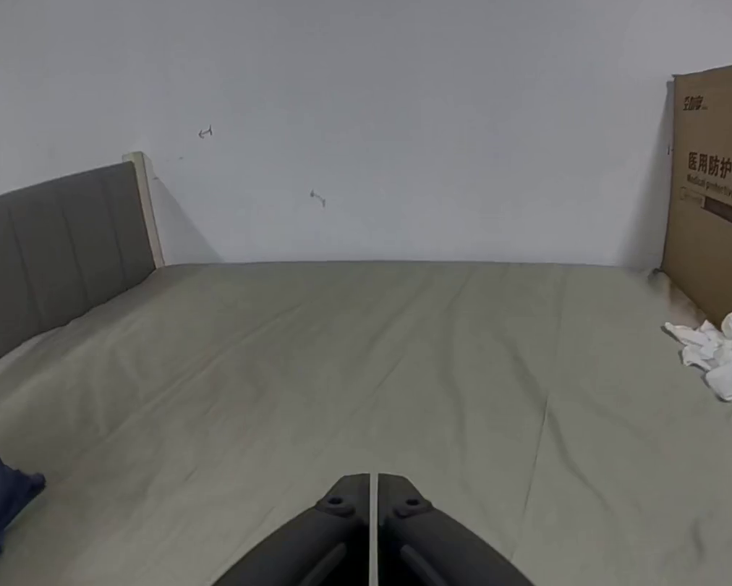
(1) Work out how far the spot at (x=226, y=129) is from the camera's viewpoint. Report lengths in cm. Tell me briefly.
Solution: In this image, the depth of the spot at (x=226, y=129) is roughly 108.2cm.
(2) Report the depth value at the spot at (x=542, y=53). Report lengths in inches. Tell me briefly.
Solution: Along the camera's viewing axis, the spot at (x=542, y=53) is 32.1in out.
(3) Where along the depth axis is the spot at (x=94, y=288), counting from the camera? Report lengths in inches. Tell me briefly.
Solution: The estimated depth of the spot at (x=94, y=288) from the camera is 38.6in.
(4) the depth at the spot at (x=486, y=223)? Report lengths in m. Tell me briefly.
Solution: From the lens, the spot at (x=486, y=223) is about 1.008m away.
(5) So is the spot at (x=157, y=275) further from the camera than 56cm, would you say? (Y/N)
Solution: Y
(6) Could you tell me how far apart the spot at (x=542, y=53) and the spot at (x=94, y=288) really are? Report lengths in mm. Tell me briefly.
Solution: The spot at (x=542, y=53) and the spot at (x=94, y=288) are 1300mm apart.
